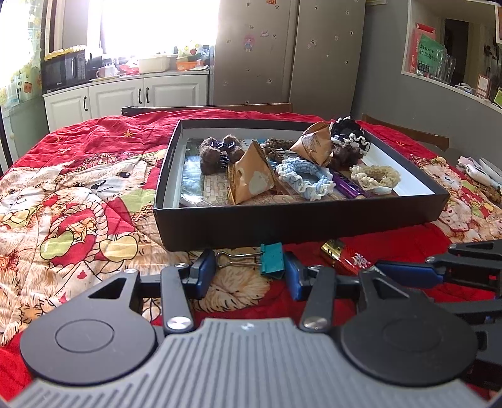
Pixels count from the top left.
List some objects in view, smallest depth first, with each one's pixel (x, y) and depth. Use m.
1. black box: [421, 200], 0.194 m
2. brown triangular snack packet: [252, 175], 0.216 m
3. light blue scrunchie: [287, 171], 0.234 m
4. brown fluffy hair tie: [213, 154], 0.245 m
5. purple pen: [347, 188], 0.247 m
6. brown triangular snack packet: [314, 145], 0.255 m
7. cream scrunchie: [376, 179], 0.269 m
8. black scrunchie: [345, 131], 0.300 m

